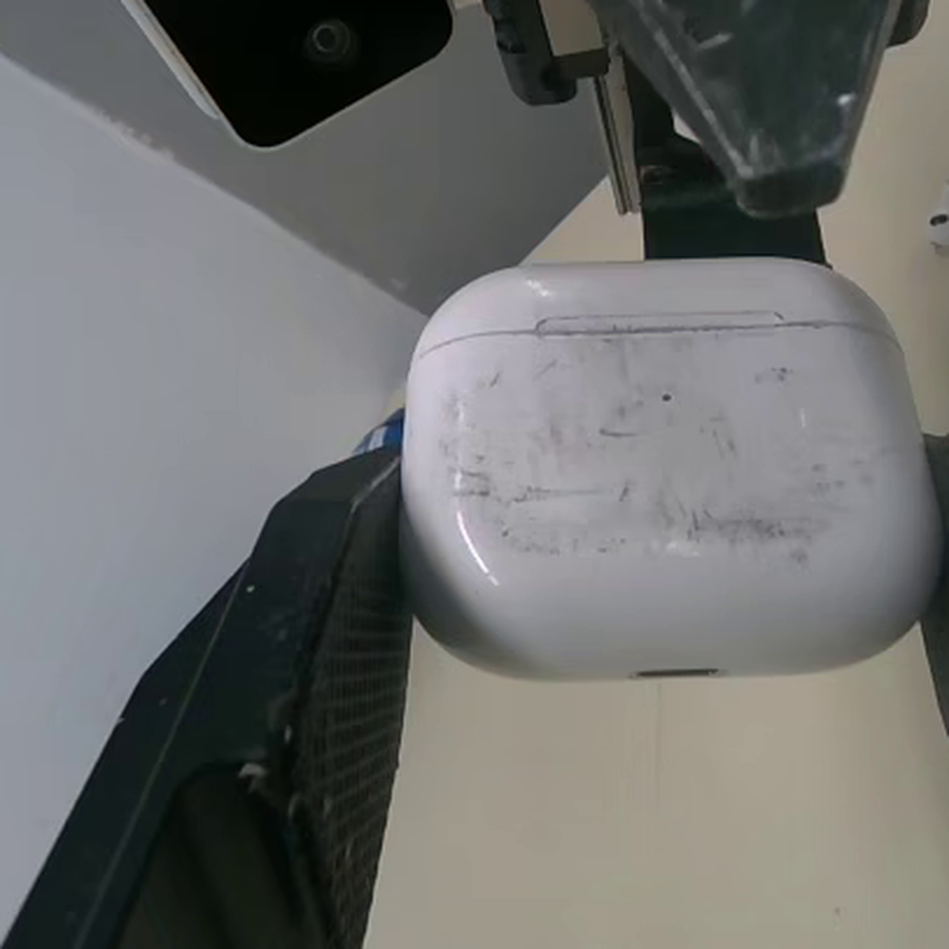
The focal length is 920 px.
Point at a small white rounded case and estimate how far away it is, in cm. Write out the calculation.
Pixel: (668, 469)
Opposite edges: (404, 477), (926, 462)
Size in the image = √((926 − 404)² + (477 − 462)²) = 522 px
Physical size ≈ 5.0 cm
Depth = focal length × physical size / size in the image = 920 × 5.0 / 522 = 8.8 cm
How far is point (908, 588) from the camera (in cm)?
8.4
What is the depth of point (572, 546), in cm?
8.1
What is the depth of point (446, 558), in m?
0.083
